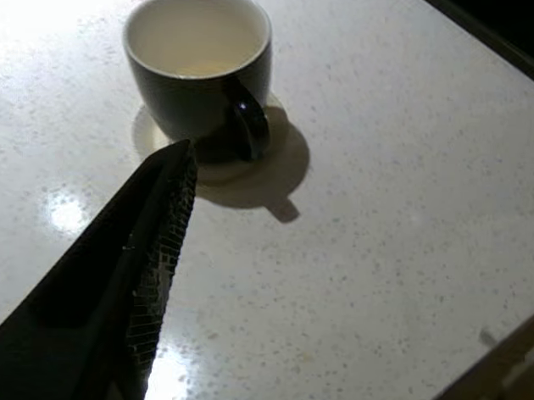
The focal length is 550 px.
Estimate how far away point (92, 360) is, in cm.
6.8
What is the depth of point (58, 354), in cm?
6.8
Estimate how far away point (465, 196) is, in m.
0.404
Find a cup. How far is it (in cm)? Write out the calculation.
Position in the image: (197, 30)
Edge pixels: (134, 74), (269, 74)
Size in pixels = 269 - 134 = 135 px
True size ≈ 8.3 cm
Depth = focal length * true size / size in pixels = 550 * 8.3 / 135 = 33.8 cm
